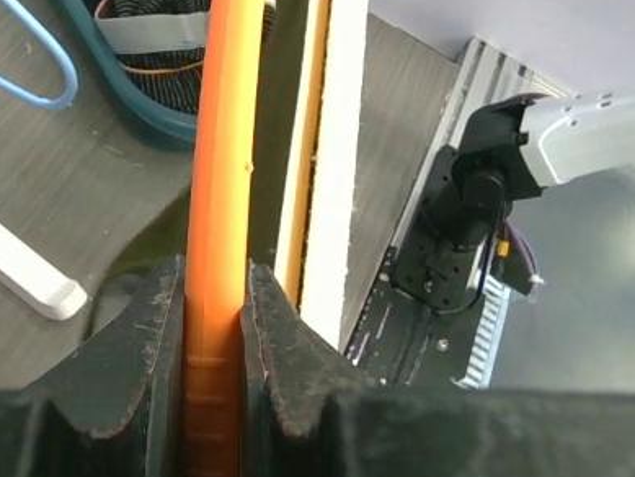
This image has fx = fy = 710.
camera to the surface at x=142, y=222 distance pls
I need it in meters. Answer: 0.599 m
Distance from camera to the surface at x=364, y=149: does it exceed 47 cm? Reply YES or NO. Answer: YES
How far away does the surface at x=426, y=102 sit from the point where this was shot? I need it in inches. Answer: 32.7 in
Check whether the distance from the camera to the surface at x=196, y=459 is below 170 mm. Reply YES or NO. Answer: YES
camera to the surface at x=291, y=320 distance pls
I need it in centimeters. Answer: 10.6 cm
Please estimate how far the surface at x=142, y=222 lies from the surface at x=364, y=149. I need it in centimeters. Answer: 26.5 cm
